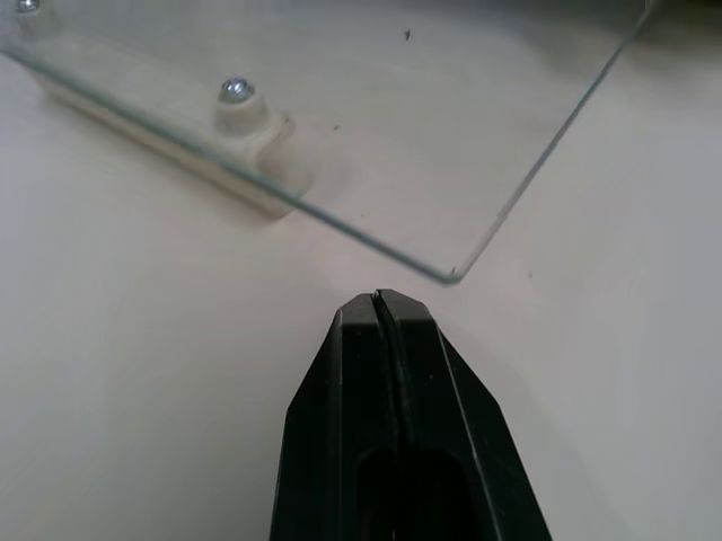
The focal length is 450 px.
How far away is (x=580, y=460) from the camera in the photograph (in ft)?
0.307

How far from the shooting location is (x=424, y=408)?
6.1 cm

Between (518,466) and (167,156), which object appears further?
(167,156)

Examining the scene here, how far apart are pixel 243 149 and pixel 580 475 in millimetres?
113

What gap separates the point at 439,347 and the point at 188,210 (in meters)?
0.105

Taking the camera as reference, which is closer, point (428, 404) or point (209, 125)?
point (428, 404)

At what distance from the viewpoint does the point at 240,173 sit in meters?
0.128

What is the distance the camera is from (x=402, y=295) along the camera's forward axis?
10.1 centimetres

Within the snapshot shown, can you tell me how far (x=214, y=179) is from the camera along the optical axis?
146 mm

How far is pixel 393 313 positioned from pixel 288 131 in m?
0.072

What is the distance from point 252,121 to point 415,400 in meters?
0.090

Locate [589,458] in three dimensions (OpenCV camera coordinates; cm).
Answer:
(5.1, 4.1, 9.4)

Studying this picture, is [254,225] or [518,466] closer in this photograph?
[518,466]

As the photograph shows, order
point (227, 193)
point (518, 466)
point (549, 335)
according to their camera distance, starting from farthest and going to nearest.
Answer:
1. point (227, 193)
2. point (549, 335)
3. point (518, 466)

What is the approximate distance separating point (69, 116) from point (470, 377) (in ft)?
0.593

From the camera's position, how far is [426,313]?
81 mm

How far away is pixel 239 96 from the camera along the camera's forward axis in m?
0.117

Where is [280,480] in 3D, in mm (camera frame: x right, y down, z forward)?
(-9, 27, 57)

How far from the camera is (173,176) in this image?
153mm

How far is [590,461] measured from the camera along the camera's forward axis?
0.093 m

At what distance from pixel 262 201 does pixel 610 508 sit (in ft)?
0.383

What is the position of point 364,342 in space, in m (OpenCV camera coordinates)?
(0.002, 0.012, 0.072)

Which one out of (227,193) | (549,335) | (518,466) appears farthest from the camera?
(227,193)
